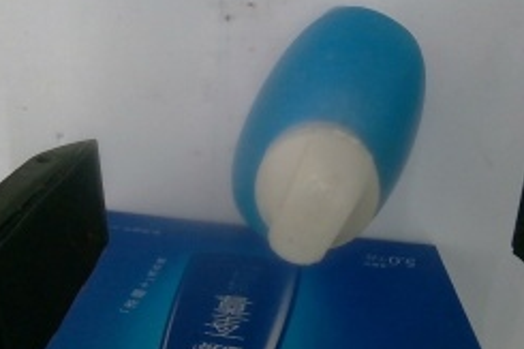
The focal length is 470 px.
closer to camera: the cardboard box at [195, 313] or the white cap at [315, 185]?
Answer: The white cap
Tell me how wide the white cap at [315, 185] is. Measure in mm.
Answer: 32 millimeters
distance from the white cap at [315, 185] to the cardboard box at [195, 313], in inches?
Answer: 5.8 inches
